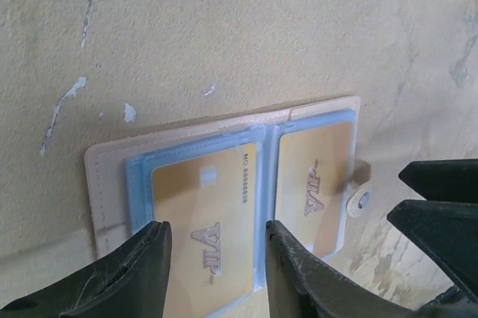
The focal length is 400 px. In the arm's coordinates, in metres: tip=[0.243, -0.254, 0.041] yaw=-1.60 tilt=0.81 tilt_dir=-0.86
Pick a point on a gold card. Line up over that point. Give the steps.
Gold card: at (206, 185)
Going straight down, the gripper lands at: (181, 206)
Error right in the picture ≈ 0.013 m
Error up in the picture ≈ 0.007 m
Picture right, in the arm's axes = (cos(yaw), sin(yaw)) = (cos(-1.60), sin(-1.60)) = (-0.029, -1.000)
Picture up, in the arm's axes = (-sin(yaw), cos(yaw)) = (1.000, -0.029)
Move = error right × picture right + error up × picture up = 0.013 × (-0.029, -1.000) + 0.007 × (1.000, -0.029) = (0.007, -0.013) m
Target = tip + move = (0.243, -0.254) + (0.007, -0.013) = (0.250, -0.267) m
Distance to move = √(0.007² + (-0.013)²) = 0.015 m
Lined up already (within 0.02 m)? 0.015 < 0.02, so yes
